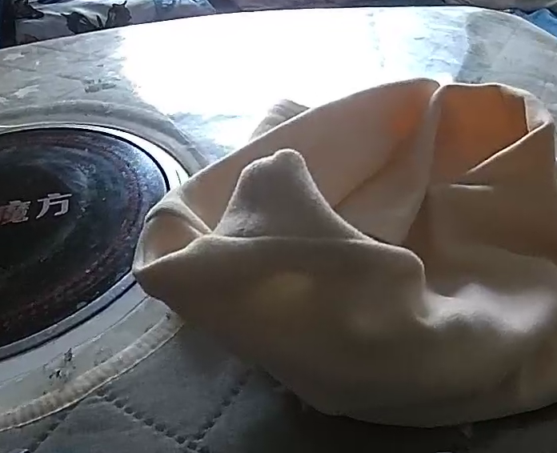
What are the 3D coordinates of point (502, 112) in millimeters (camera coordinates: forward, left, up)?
(293, -117, 62)

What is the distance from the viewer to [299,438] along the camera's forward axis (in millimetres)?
207

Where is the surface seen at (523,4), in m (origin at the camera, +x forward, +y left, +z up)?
(2.047, -0.943, 0.877)

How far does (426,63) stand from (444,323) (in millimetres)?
398

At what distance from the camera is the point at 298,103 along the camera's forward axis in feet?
1.462

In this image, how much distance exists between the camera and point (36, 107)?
449mm

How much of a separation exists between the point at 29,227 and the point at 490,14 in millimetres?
637

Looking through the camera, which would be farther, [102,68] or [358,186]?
[102,68]

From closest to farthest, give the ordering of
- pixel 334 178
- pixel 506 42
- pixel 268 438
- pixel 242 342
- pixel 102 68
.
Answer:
pixel 242 342 → pixel 268 438 → pixel 334 178 → pixel 102 68 → pixel 506 42

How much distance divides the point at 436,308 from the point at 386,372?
0.098 feet

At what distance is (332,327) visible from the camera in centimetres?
17.8

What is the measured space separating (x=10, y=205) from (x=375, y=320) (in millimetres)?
252

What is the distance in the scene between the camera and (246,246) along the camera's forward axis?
17.9 cm

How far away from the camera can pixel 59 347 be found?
9.52 inches

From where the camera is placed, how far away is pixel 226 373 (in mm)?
232

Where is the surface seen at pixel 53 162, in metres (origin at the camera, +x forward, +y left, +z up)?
(0.378, 0.149, 0.046)

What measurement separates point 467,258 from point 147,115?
0.264 meters

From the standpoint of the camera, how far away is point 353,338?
7.00 inches

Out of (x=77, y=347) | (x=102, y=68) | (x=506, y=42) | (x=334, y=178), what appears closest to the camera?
(x=77, y=347)

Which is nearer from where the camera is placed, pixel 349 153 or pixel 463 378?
pixel 463 378

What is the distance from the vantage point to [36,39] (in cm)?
159.8

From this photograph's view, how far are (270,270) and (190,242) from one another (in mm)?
33

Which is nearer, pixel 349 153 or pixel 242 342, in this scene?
pixel 242 342
